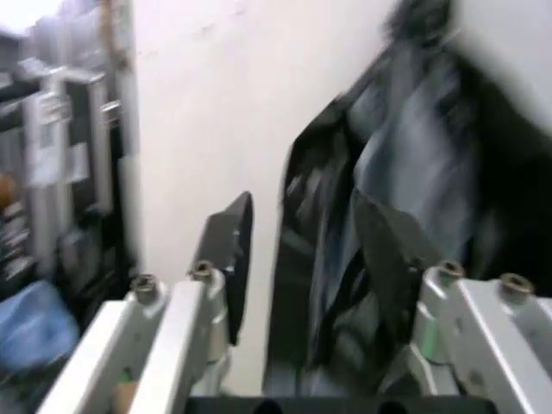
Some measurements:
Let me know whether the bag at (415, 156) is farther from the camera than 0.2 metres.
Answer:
yep
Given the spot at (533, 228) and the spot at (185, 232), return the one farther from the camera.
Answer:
spot at (185, 232)
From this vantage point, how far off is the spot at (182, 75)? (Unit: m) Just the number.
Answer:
0.651
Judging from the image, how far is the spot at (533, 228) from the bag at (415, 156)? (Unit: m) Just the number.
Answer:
0.123
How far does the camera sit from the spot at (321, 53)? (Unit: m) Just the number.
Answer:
0.450
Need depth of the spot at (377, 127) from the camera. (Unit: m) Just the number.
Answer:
0.360
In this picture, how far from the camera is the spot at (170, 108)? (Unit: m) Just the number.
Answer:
0.686
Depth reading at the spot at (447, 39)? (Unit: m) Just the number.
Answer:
0.333
